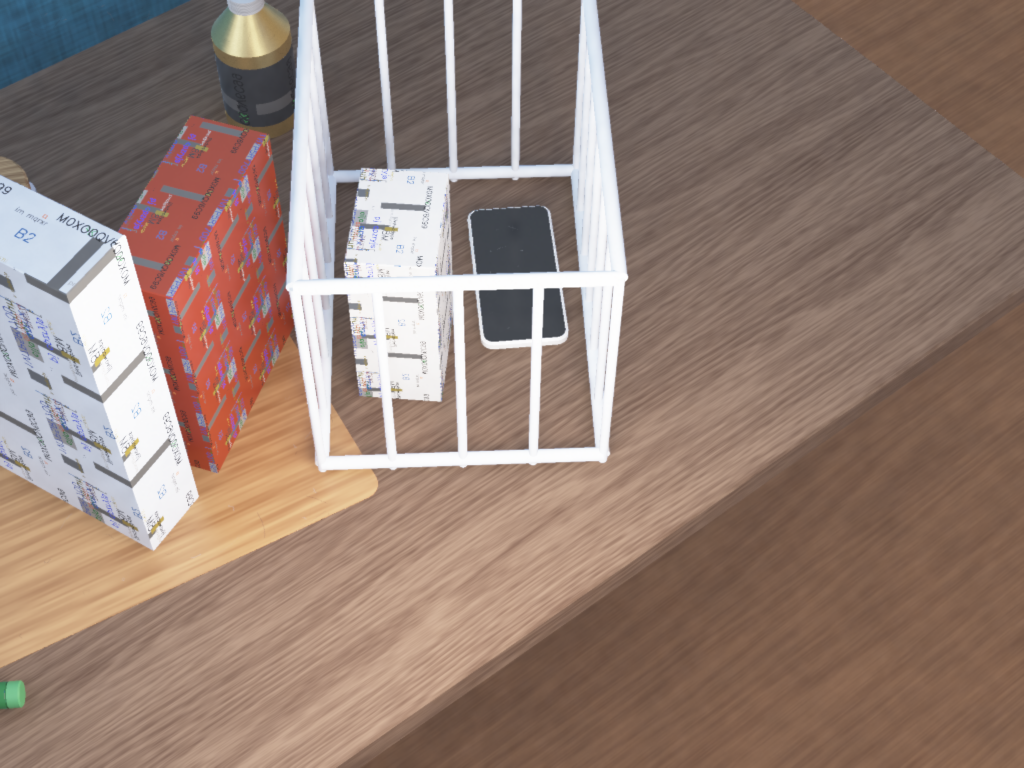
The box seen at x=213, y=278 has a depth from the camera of 1.10 m.
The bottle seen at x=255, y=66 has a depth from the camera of 1.35 m.
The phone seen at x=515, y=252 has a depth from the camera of 1.33 m.
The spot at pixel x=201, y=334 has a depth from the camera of 1.11 m.
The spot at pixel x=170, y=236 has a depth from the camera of 1.07 m.
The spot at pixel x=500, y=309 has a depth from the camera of 1.30 m.
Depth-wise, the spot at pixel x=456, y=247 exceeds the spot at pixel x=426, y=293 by 0.20 m.
